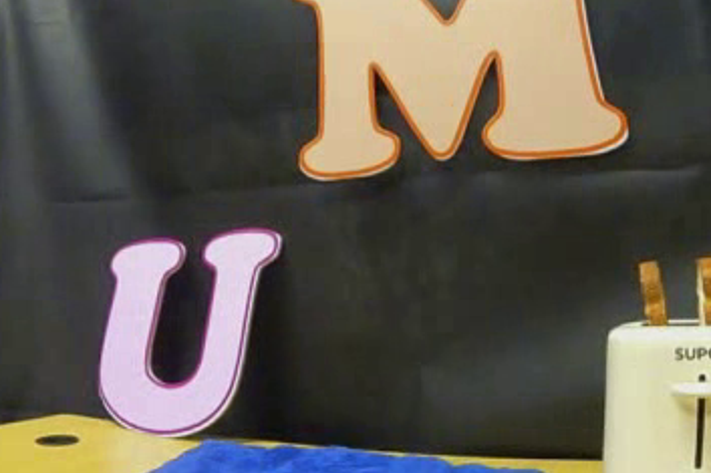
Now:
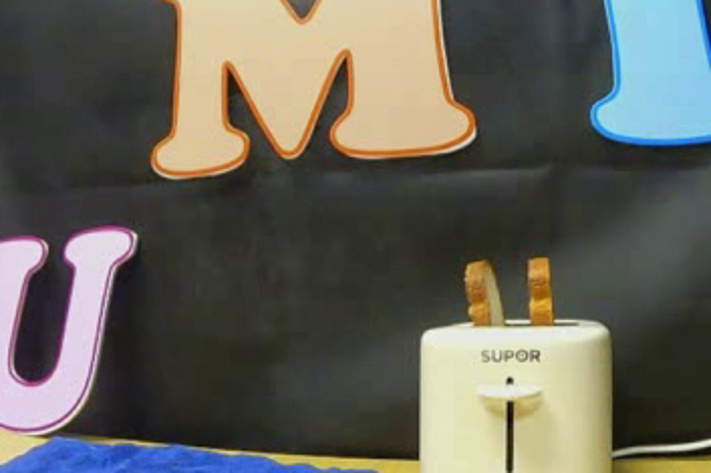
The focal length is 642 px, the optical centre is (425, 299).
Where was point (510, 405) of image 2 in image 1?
[701, 402]
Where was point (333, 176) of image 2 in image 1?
[486, 177]
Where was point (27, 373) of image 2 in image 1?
[165, 375]
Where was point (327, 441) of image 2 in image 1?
[483, 441]
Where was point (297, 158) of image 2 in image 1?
[449, 159]
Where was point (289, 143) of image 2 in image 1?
[441, 145]
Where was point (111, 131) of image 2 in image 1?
[251, 133]
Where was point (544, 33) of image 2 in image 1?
[687, 34]
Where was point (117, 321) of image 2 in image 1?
[262, 322]
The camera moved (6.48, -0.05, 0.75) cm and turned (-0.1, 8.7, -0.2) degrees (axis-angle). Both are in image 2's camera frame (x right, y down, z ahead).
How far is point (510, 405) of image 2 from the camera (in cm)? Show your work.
Match in image 1: (701, 402)
Lens distortion: too large to triangulate
Depth by eye ≈ 39.2 cm
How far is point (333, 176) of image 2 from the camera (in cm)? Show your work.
Match in image 1: (486, 177)
Lens distortion: too large to triangulate
Depth by eye ≈ 69.4 cm
